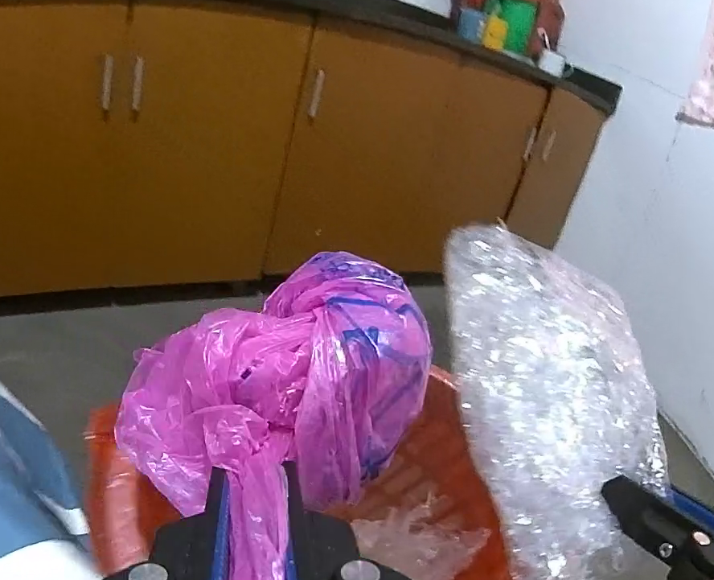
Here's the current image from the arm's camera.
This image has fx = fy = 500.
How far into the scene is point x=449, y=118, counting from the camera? 125.6 cm
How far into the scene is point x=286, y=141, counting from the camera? 107.3 cm
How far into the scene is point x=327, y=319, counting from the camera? 12.7 cm
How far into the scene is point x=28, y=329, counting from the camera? 93.8 cm
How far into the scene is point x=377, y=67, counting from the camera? 107.6 cm
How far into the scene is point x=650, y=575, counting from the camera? 85.9 cm
